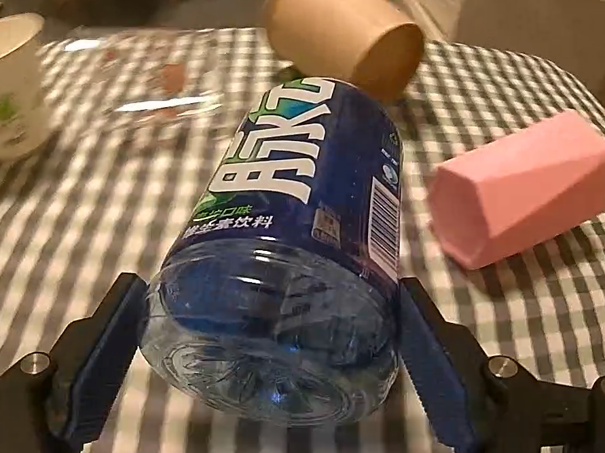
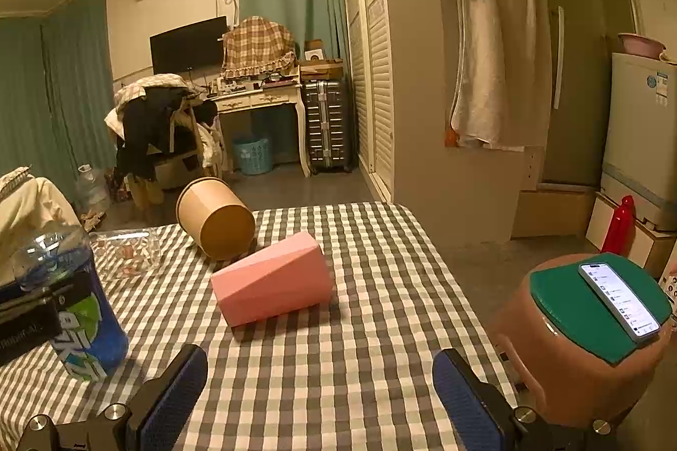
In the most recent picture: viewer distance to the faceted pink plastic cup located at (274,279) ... 24.6 cm
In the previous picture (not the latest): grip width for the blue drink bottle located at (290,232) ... 5.7 cm
